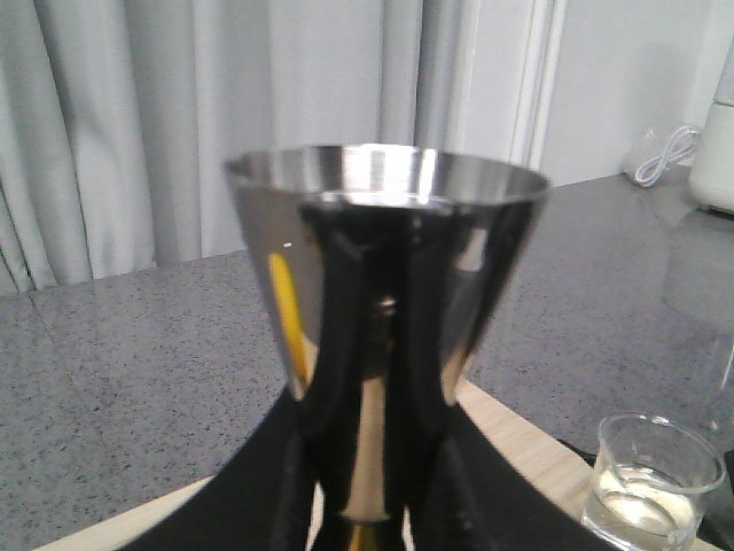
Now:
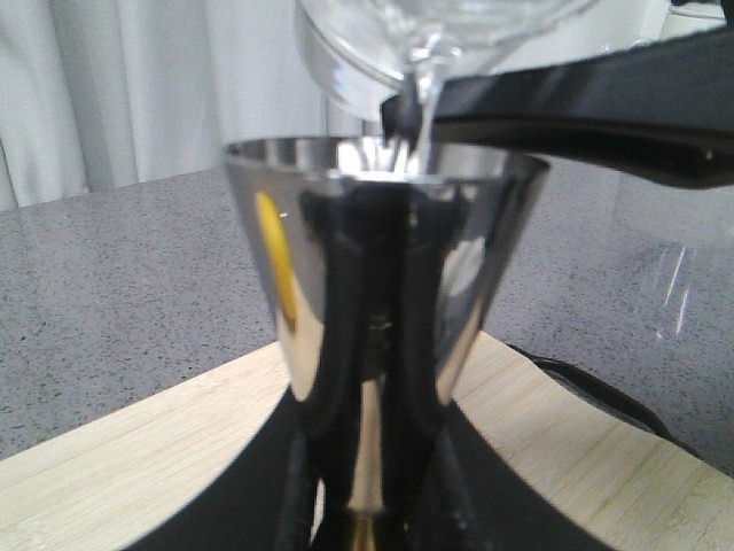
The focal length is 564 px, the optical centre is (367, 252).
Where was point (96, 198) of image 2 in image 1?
[163, 272]
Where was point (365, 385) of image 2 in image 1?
moved
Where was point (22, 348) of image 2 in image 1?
[95, 419]
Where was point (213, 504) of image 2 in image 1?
on the gripper
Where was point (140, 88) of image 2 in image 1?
[210, 173]
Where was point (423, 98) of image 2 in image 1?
moved
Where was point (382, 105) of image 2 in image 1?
moved
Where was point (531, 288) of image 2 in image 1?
[580, 379]
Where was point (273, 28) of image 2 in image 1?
[332, 118]
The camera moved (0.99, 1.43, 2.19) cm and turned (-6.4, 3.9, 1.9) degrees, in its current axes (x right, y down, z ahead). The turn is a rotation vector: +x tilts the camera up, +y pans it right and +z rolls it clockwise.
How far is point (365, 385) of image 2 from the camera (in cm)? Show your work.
In image 1: it moved, so can't triangulate
Depth: about 7.3 cm
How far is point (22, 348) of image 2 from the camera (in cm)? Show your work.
In image 1: (95, 419)
Lens distortion: small
With the camera's turn undone = (95, 419) rotated by (6.4, -3.9, -1.9) degrees = (59, 367)
Parallax in x = 59 - 22 = 37 px
Pixels from centre = 59 - 367 = -308 px
Depth = (focal length * move right - pixels from centre * move ahead) / parallax = (564 * 0.99 - (-308) * 2.19) / 37 = (558.36 - (-674.52)) / 37 = 1232.88 / 37 = 33.3 cm
